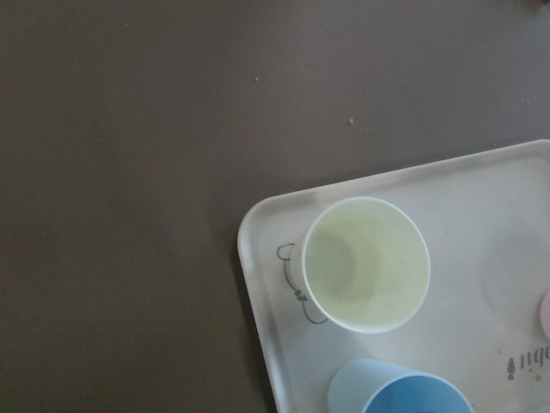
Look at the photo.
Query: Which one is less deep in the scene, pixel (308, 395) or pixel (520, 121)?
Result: pixel (308, 395)
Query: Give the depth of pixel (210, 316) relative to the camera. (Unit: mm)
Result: 290 millimeters
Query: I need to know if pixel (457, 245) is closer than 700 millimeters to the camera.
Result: yes
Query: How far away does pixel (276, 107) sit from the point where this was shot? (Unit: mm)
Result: 318 millimeters
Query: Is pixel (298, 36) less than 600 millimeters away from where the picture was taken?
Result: yes
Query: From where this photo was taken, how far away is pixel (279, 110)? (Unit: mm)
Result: 319 millimeters
